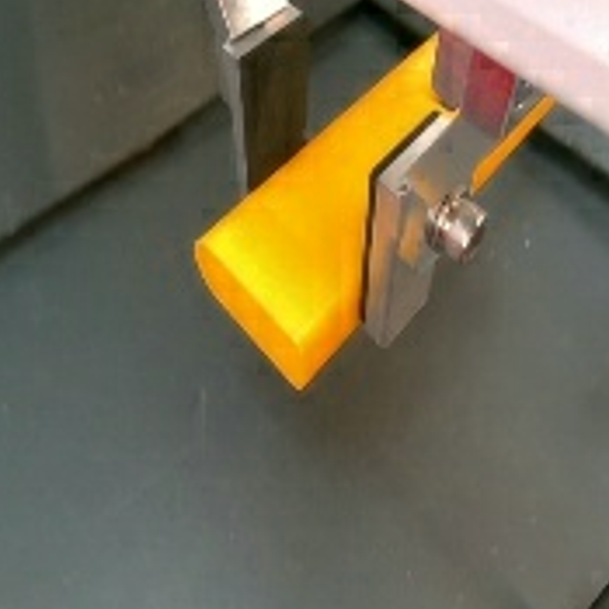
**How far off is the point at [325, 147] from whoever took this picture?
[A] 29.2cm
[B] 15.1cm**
B

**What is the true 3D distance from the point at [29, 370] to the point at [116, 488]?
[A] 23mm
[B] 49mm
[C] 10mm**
B

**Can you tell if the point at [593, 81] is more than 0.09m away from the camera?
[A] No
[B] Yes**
A

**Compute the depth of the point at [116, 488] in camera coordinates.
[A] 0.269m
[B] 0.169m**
B

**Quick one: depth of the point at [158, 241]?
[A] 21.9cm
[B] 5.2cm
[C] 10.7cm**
A

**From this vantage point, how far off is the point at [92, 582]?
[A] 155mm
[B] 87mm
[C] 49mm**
A

